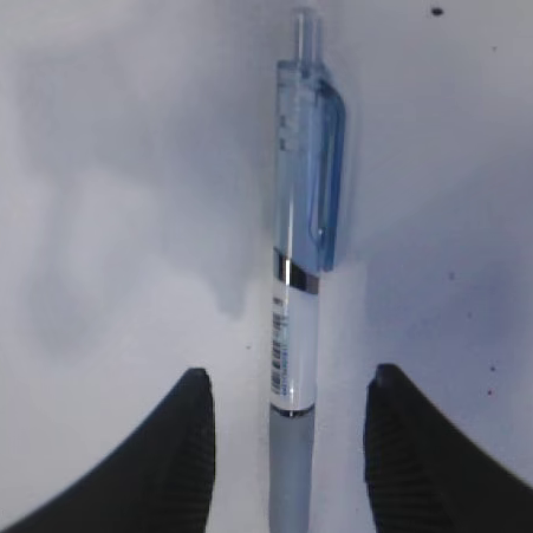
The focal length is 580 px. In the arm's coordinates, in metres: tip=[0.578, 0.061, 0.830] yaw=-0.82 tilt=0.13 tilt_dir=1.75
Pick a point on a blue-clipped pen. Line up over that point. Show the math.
Blue-clipped pen: at (296, 297)
Spot straight below the gripper: (294, 336)
Error right in the image ≈ 0.001 m
Error up in the image ≈ 0.010 m
Image right, in the arm's axes = (cos(yaw), sin(yaw)) = (cos(-0.82), sin(-0.82)) = (0.682, -0.731)
Image up, in the arm's axes = (-sin(yaw), cos(yaw)) = (0.731, 0.682)
Move = error right × image right + error up × image up = 0.001 × (0.682, -0.731) + 0.010 × (0.731, 0.682) = (0.008, 0.006) m
New position = tip + move = (0.578, 0.061) + (0.008, 0.006) = (0.586, 0.067) m
Length of the move = √(0.008² + 0.006²) = 0.010 m
Lined up before moving (within 0.02 m)? 0.010 < 0.02, so yes
